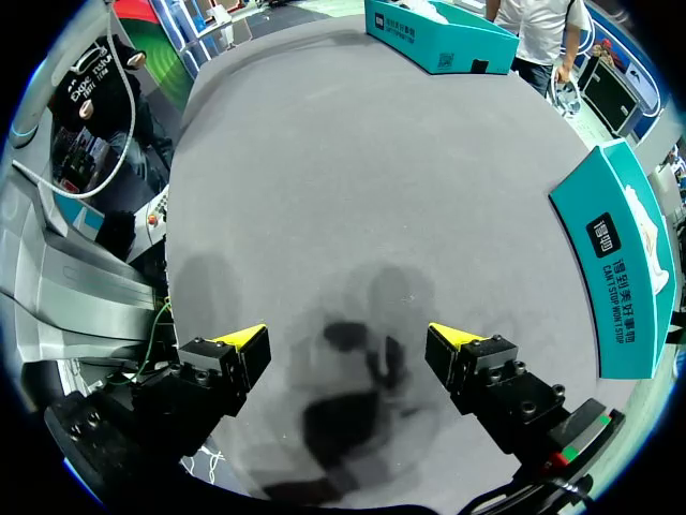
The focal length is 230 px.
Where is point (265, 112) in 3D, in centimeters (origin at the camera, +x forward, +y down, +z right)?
(37.1, -26.7, -16.4)

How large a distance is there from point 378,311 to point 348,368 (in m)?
0.072

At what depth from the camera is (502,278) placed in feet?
0.775

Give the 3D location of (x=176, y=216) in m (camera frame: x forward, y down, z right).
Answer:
(0.312, -0.054, -0.301)

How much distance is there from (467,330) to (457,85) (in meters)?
0.485

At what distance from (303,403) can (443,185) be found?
32.8 cm

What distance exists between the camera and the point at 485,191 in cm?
27.6

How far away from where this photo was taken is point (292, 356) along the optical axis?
0.231 m

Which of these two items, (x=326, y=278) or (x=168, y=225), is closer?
(x=326, y=278)

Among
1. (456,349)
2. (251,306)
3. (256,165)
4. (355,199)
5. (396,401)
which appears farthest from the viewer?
(256,165)

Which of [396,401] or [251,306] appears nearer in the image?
[396,401]

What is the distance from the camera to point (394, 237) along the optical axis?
0.266 m

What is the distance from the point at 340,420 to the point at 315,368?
7.0 centimetres

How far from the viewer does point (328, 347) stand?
23.2 cm

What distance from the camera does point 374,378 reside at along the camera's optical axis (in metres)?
0.216

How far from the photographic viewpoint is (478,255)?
24.9 cm

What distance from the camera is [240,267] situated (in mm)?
271

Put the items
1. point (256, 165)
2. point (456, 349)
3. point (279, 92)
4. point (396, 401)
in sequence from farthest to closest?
point (279, 92), point (256, 165), point (396, 401), point (456, 349)

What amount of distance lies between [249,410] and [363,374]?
155 mm

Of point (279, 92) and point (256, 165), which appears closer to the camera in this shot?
point (256, 165)

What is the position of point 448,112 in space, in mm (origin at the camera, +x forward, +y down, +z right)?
(333, -246, 183)

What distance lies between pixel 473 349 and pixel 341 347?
0.594 ft

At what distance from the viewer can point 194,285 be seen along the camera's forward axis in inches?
10.57
